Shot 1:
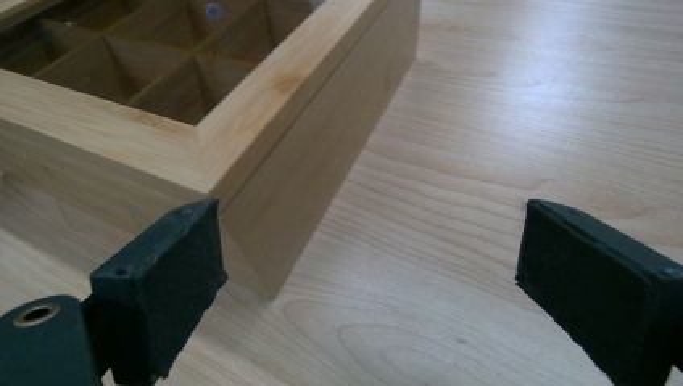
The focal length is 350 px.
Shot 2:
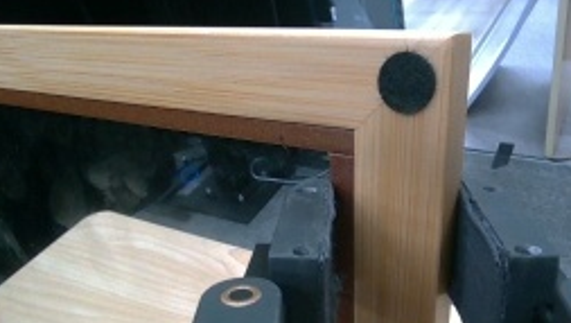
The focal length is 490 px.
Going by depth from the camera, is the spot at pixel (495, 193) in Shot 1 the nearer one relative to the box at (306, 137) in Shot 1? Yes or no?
No
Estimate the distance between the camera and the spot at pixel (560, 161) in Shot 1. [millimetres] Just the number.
212
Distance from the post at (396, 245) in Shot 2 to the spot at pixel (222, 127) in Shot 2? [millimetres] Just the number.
44
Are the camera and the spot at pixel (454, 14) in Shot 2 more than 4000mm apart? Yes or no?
No
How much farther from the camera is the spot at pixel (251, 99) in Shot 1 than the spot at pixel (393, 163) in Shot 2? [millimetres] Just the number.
49
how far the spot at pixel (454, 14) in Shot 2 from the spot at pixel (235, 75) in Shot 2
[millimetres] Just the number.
2740
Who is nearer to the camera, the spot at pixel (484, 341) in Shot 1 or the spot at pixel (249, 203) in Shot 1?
spot at pixel (249, 203) in Shot 1
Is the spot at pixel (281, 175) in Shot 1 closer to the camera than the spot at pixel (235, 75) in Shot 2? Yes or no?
No
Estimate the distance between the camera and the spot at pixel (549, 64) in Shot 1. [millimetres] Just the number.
271
